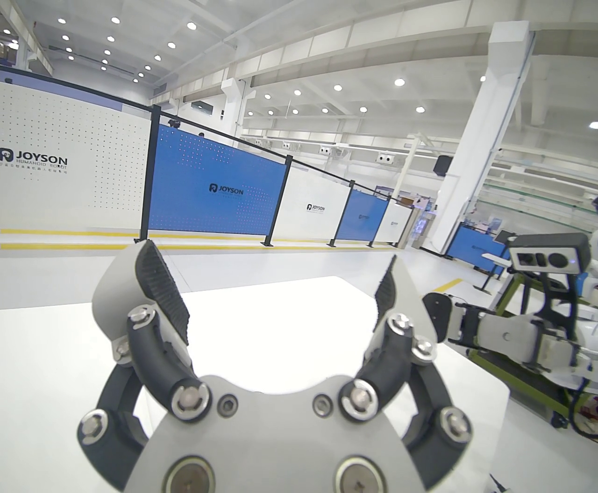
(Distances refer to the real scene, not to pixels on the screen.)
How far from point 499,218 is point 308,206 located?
7.052m

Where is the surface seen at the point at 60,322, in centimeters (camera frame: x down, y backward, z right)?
(12.7, -36.0, -38.5)

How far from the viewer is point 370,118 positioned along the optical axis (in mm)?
7524

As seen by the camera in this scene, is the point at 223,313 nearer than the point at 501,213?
Yes

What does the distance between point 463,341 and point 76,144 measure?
2.393 meters

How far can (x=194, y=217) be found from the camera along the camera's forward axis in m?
2.302

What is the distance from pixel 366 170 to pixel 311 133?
8.195 feet

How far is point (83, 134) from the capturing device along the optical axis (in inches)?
61.85

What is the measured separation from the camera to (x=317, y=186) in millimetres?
3299

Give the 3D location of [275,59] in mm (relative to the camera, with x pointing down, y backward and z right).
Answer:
(-4945, -5592, -194)

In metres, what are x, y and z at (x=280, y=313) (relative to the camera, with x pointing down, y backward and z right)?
(0.165, -0.580, -0.008)

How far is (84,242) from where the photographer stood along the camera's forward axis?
1807 millimetres

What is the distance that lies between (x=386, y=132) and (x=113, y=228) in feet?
26.980

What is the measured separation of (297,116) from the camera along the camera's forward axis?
8177mm

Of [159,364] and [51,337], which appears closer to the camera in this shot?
[159,364]

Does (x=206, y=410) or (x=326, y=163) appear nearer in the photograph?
(x=206, y=410)

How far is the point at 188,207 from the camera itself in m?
2.226

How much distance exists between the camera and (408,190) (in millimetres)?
7079

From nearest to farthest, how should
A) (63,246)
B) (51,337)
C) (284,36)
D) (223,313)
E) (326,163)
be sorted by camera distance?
(51,337) < (223,313) < (63,246) < (284,36) < (326,163)

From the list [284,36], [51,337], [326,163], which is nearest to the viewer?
[51,337]

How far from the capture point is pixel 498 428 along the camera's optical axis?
390 mm

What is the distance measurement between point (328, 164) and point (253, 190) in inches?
246.97

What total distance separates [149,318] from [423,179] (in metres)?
8.494
